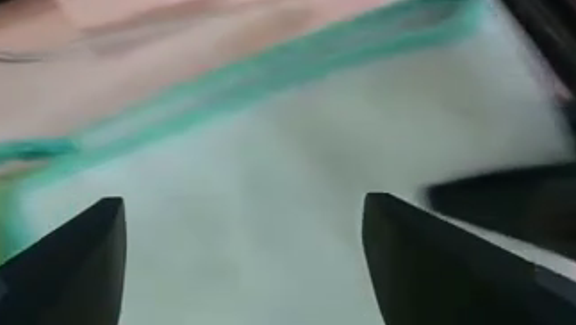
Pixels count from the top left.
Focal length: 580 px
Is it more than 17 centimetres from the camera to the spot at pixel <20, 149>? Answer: Yes.
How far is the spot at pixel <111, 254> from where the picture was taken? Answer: Somewhere near 8.8 centimetres.
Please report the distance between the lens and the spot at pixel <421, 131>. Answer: The camera is 25.0 centimetres from the spot at pixel <421, 131>.
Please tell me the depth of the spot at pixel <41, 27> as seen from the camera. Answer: Somewhere near 25.7 centimetres.
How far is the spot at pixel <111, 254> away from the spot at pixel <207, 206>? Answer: Roughly 12.9 centimetres.
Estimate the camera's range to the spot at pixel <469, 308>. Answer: Around 7.9 centimetres.
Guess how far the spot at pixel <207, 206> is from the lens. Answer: Roughly 21.7 centimetres.
